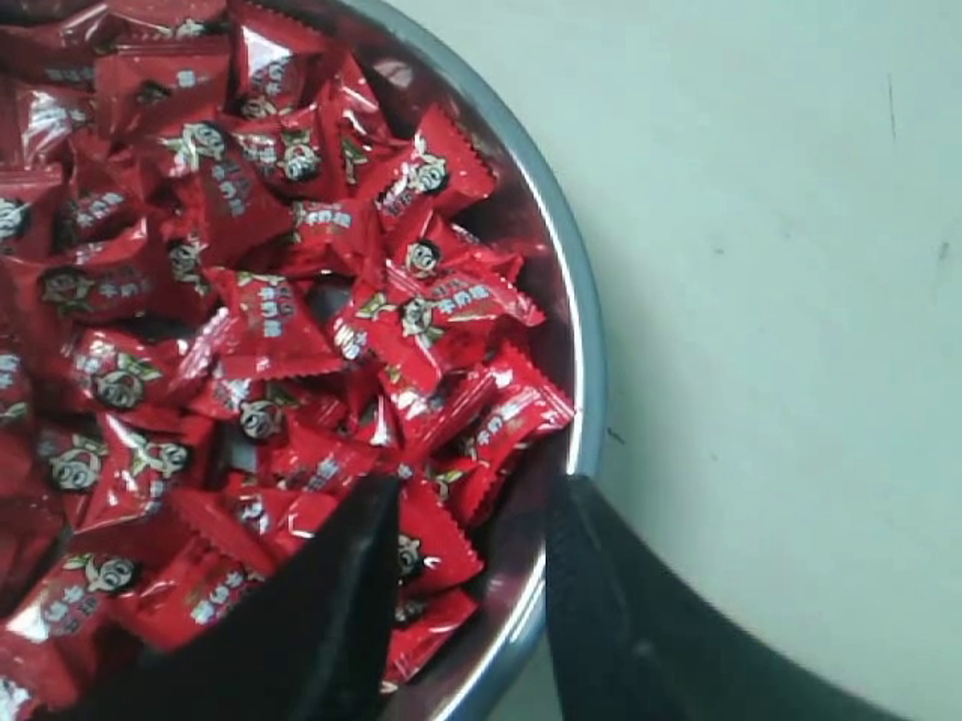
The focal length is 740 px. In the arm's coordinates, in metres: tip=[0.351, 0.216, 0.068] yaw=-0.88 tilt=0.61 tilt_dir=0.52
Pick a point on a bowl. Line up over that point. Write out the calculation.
Bowl: at (415, 74)
Going straight down, the gripper lands at: (438, 519)
Offset right in the picture ~ -0.011 m
Offset up in the picture ~ 0.123 m
Picture right, in the arm's axes = (cos(yaw), sin(yaw)) = (cos(-0.88), sin(-0.88)) = (0.637, -0.771)
Picture up, in the arm's axes = (-sin(yaw), cos(yaw)) = (0.771, 0.637)
Move = offset right * picture right + offset up * picture up = -0.011 * (0.637, -0.771) + 0.123 * (0.771, 0.637) = (0.088, 0.087) m
Goal = tip + move = (0.351, 0.216) + (0.088, 0.087) = (0.439, 0.303) m
Length of the move = sqrt(0.088**2 + 0.087**2) = 0.124 m
Lined up before the move (within 0.02 m)? 0.124 >= 0.02, so no
